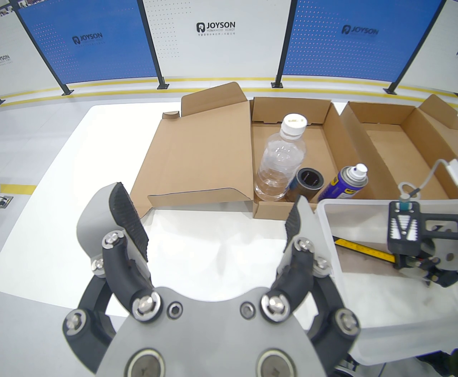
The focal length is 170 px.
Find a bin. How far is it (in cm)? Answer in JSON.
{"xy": [357, 204], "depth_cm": 25.3}
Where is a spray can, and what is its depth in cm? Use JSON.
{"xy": [344, 185], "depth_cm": 28.2}
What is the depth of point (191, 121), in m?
0.484
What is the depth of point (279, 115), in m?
0.474
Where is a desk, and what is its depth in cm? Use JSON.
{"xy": [215, 243], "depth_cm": 32.5}
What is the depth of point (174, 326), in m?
0.052
